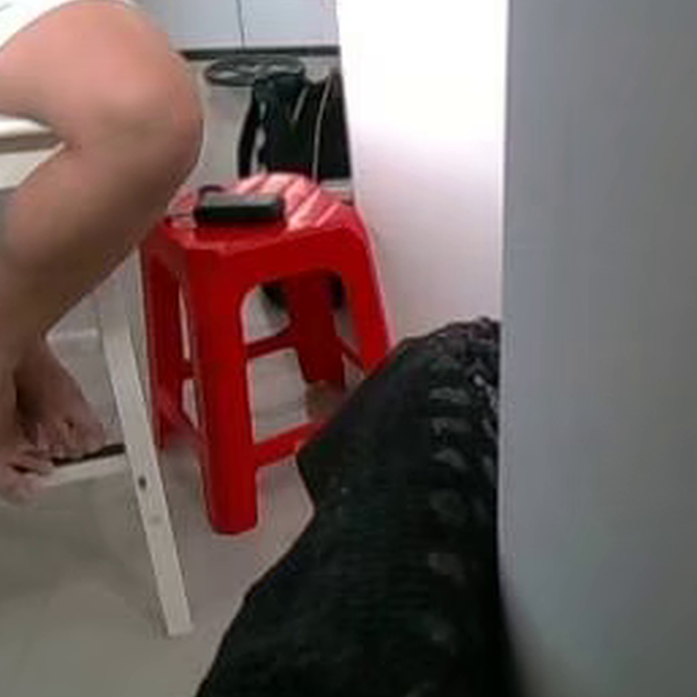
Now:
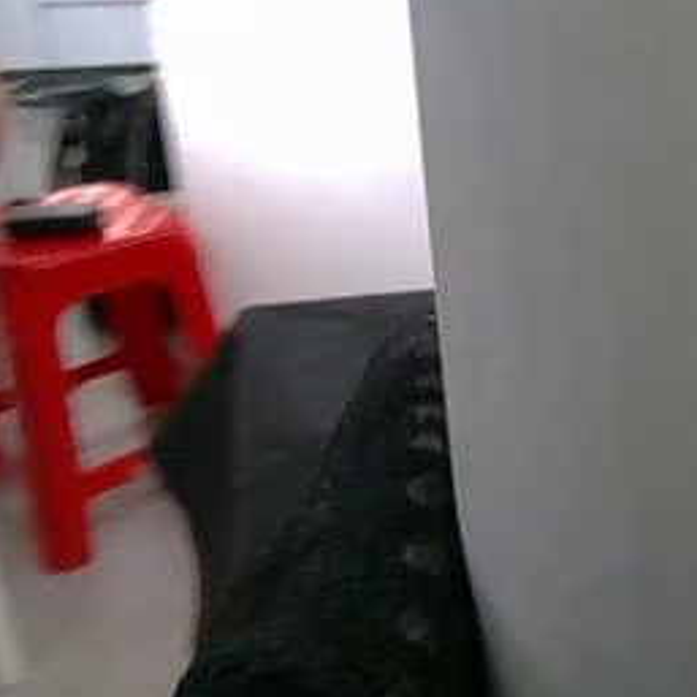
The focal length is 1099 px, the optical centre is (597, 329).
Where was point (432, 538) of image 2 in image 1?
on the gripper
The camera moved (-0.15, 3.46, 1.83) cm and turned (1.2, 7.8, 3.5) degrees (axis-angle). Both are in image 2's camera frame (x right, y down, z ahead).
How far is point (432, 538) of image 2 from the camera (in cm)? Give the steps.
In image 1: it moves with the camera, so can't triangulate
Estimated depth ≈ 6.2 cm
